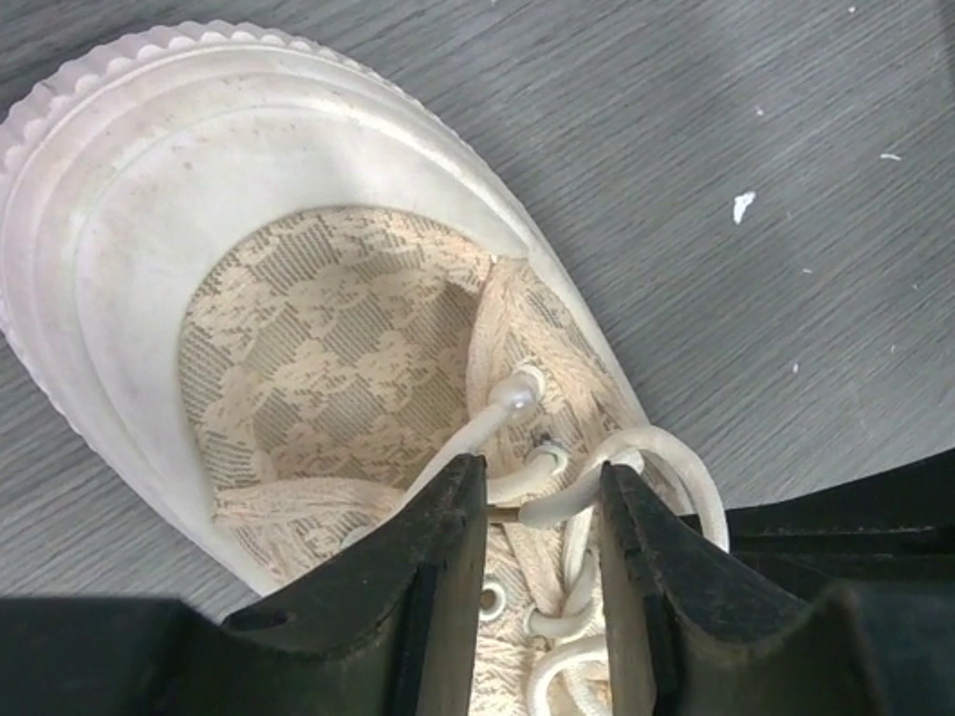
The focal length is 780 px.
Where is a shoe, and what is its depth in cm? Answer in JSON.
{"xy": [295, 320], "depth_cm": 13.9}
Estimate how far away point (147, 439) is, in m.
0.126
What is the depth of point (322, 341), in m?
0.147
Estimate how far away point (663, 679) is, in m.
0.064
